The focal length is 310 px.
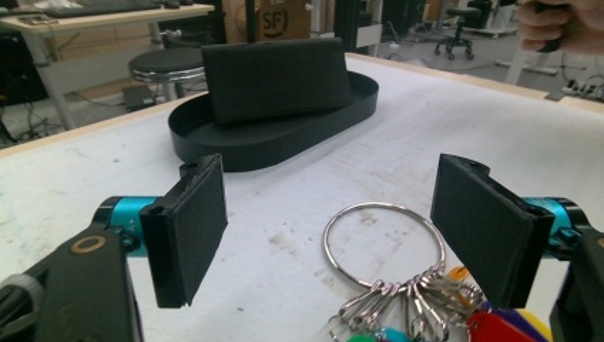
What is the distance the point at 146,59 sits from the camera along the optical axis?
3.679 ft

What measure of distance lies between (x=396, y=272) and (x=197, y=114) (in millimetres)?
300

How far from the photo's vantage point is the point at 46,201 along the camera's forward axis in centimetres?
26.6

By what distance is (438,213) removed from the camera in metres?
0.11

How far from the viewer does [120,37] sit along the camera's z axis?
1.62 m

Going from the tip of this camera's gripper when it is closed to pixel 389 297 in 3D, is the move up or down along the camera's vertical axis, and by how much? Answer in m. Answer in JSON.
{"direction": "down", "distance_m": 0.068}

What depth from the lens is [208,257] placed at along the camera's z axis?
0.291 feet

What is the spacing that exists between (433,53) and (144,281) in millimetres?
3575

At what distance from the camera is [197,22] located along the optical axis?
98.59 inches

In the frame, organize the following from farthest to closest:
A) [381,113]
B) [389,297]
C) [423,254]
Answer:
1. [381,113]
2. [423,254]
3. [389,297]

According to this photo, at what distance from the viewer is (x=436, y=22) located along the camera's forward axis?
3.91 meters

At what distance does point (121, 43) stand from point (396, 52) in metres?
2.53

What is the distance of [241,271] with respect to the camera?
0.672ft

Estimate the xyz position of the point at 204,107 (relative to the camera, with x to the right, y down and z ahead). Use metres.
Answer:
(-0.124, -0.080, 0.392)

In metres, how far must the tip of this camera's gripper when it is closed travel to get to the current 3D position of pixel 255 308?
0.11

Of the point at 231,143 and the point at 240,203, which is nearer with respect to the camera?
the point at 240,203

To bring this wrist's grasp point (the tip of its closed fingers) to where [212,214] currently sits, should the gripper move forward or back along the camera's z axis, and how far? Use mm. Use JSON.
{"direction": "back", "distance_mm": 20}

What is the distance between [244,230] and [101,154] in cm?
20.7

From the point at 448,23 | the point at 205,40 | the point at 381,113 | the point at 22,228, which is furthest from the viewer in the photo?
the point at 448,23

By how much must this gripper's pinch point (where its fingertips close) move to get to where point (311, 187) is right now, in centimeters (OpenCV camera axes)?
(-0.1, 0.8, 16.9)

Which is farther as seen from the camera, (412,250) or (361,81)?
(361,81)

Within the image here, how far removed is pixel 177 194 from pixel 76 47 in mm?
1911

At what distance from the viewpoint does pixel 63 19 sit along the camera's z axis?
114.8 centimetres

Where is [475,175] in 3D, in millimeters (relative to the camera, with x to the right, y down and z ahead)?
(49, 1, 87)

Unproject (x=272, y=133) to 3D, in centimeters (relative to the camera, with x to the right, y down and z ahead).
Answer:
(-3.5, -4.5, 37.1)

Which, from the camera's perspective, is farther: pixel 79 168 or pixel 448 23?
pixel 448 23

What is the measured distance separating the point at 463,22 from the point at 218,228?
3866 millimetres
